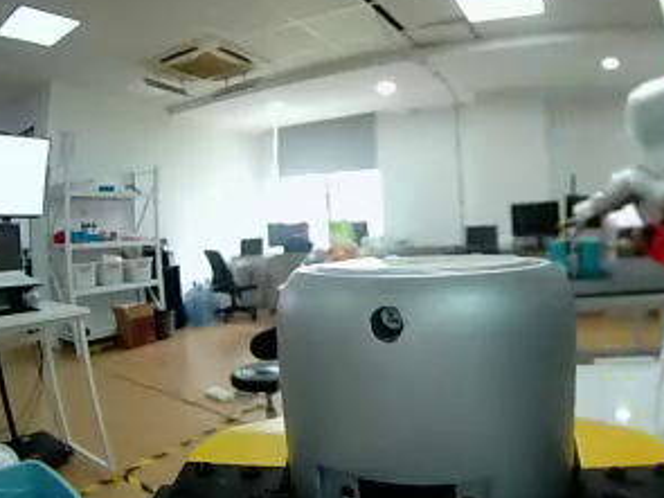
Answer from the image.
depth from camera for point (199,402)
Looks like 9.2 feet.
I'd like to know which is nearer the camera: point (417,75) or point (622,23).
Should be point (622,23).
Point (160,249) — depth?
Close to 16.7 feet.
Where along the depth axis is point (313,25), counting from the camera?
It's 11.6 feet away.
Checking: how far is point (442,84) from my camera right now?
Estimated at 15.3 feet.
please estimate depth for point (460,167)
Point (460,167) sits about 16.6 feet away.
